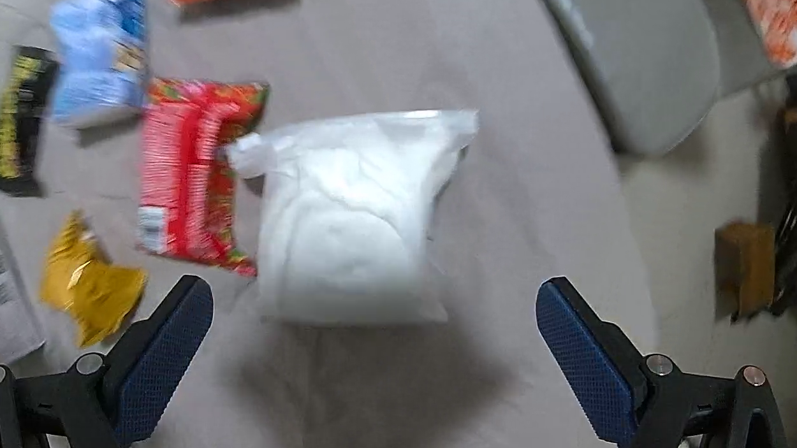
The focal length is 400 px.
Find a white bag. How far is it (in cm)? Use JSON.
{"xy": [358, 213], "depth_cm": 19.3}
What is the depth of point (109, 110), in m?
0.212
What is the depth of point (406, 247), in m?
0.190
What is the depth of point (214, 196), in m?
0.217
